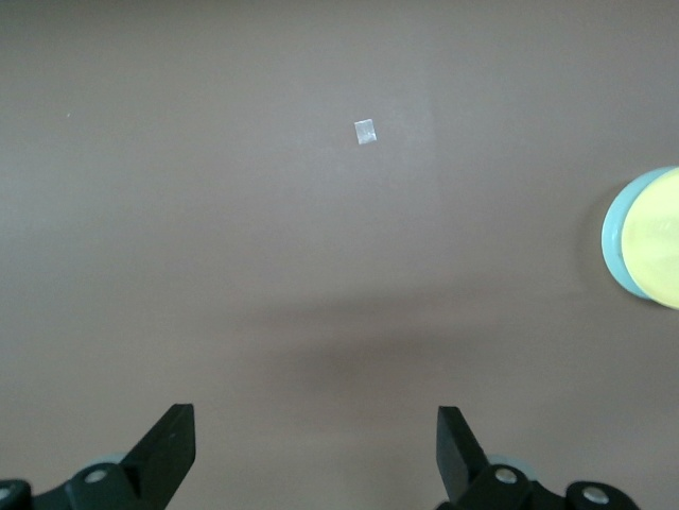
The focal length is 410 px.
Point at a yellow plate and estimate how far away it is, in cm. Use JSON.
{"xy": [659, 240], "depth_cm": 51.8}
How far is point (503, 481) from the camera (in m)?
0.101
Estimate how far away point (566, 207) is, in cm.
55.5
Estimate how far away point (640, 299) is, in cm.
56.7
